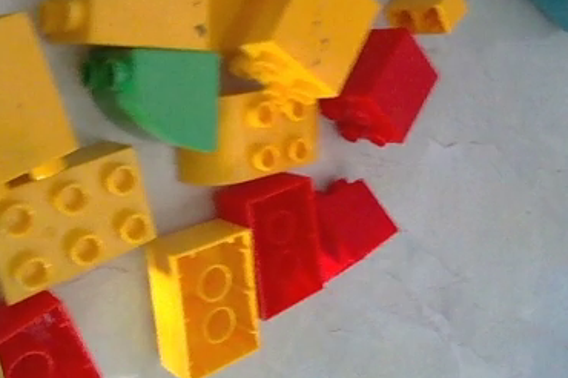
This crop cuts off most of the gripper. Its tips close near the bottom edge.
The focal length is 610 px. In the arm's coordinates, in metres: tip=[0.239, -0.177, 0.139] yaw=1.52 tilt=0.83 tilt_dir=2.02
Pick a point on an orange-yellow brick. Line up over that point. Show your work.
Orange-yellow brick: pixel (60, 226)
Going straight down, the gripper lands at: (38, 235)
Error right in the picture ~ 0.007 m
Error up in the picture ~ 0.001 m
Picture right, in the arm's axes = (cos(yaw), sin(yaw)) = (cos(1.52), sin(1.52)) = (0.051, 0.999)
Picture up, in the arm's axes = (-sin(yaw), cos(yaw)) = (-0.999, 0.051)
Move = error right * picture right + error up * picture up = 0.007 * (0.051, 0.999) + 0.001 * (-0.999, 0.051) = (-0.001, 0.007) m
New position = tip + move = (0.239, -0.177) + (-0.001, 0.007) = (0.238, -0.170) m
Length of the move = sqrt((-0.001)**2 + 0.007**2) = 0.007 m
Lined up before moving (within 0.02 m)? 0.007 < 0.02, so yes
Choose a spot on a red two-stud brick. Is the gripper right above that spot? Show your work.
Red two-stud brick: pixel (46, 361)
Going straight down, the gripper lands at: (38, 235)
Error right in the picture ~ 0.001 m
Error up in the picture ~ -0.037 m
Picture right, in the arm's axes = (cos(yaw), sin(yaw)) = (cos(1.52), sin(1.52)) = (0.051, 0.999)
Picture up, in the arm's axes = (-sin(yaw), cos(yaw)) = (-0.999, 0.051)
Move = error right * picture right + error up * picture up = 0.001 * (0.051, 0.999) + (-0.037) * (-0.999, 0.051) = (0.037, -0.001) m
New position = tip + move = (0.239, -0.177) + (0.037, -0.001) = (0.276, -0.178) m
Length of the move = sqrt(0.037**2 + (-0.001)**2) = 0.037 m
Lined up (within 0.02 m)? 0.037 >= 0.02, so no
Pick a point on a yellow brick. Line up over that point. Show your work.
Yellow brick: pixel (200, 268)
Going straight down, the gripper lands at: (38, 235)
Error right in the picture ~ 0.053 m
Error up in the picture ~ -0.021 m
Picture right, in the arm's axes = (cos(yaw), sin(yaw)) = (cos(1.52), sin(1.52)) = (0.051, 0.999)
Picture up, in the arm's axes = (-sin(yaw), cos(yaw)) = (-0.999, 0.051)
Move = error right * picture right + error up * picture up = 0.053 * (0.051, 0.999) + (-0.021) * (-0.999, 0.051) = (0.024, 0.052) m
New position = tip + move = (0.239, -0.177) + (0.024, 0.052) = (0.263, -0.125) m
Length of the move = sqrt(0.024**2 + 0.052**2) = 0.057 m
Lined up before moving (within 0.02 m)? 0.057 >= 0.02, so no
